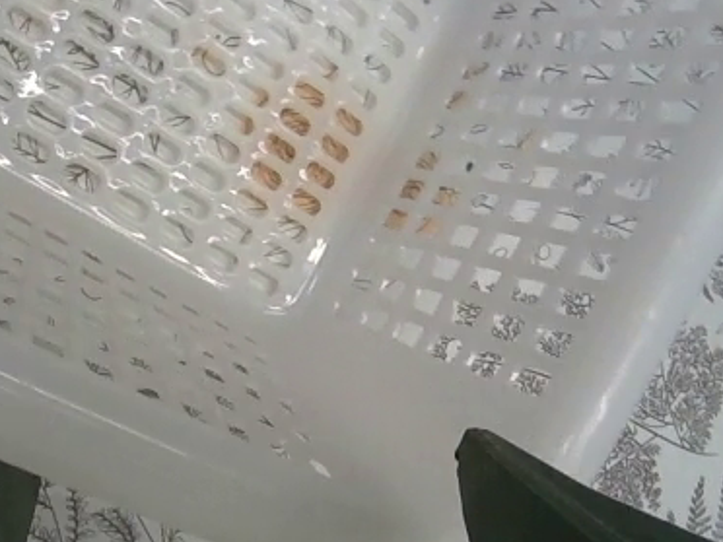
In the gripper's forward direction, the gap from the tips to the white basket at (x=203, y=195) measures 10 cm.
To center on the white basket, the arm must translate left.
